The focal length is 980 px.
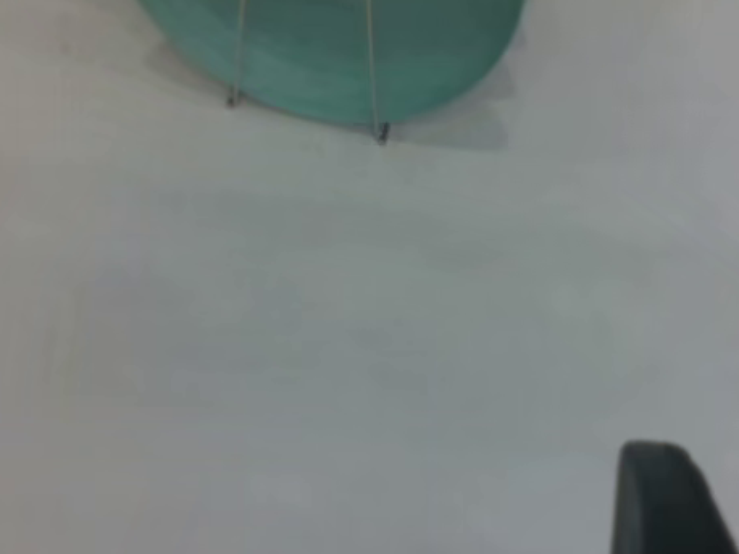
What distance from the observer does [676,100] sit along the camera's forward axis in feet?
1.863

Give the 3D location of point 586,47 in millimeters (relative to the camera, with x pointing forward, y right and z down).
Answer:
(586, 130, -138)

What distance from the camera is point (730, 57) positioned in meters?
0.588

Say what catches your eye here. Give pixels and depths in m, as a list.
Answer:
- bare table (375,357): 0.473 m

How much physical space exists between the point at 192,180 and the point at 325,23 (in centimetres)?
11.1

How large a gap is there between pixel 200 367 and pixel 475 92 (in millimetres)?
227

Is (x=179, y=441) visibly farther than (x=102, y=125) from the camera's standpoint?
No

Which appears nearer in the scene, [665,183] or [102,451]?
[102,451]

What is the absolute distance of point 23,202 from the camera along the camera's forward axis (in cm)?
50.9

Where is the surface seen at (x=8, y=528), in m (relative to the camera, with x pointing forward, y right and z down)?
(0.424, -0.152, 0.107)

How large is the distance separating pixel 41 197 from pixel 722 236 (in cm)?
35.7

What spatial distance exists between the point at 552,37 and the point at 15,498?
38.8 cm

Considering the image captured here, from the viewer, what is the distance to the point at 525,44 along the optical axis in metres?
0.585

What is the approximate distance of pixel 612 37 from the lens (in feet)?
1.938

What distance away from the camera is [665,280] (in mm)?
505

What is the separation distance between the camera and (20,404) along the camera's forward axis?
453 millimetres

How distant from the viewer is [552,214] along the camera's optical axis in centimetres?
52.3
